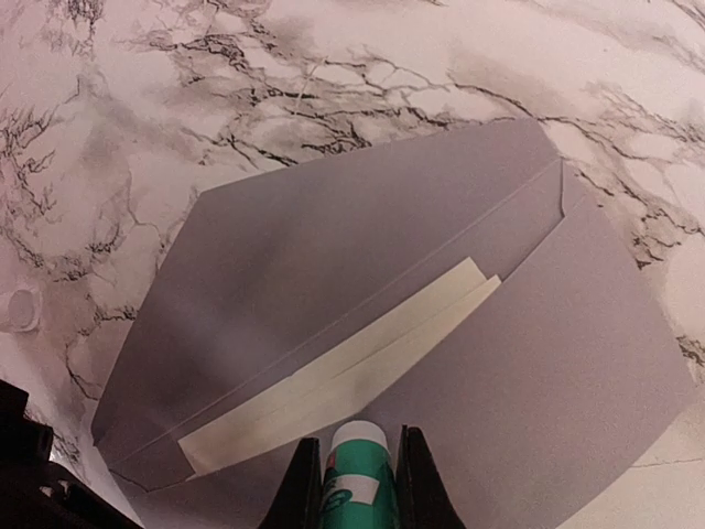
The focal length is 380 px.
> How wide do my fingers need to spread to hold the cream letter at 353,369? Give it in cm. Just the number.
2.2
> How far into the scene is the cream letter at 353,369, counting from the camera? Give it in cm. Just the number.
12.0
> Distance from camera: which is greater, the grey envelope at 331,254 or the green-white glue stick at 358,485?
grey envelope
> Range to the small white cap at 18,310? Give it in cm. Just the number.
14.5
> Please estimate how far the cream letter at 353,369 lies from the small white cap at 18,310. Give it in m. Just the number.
0.173
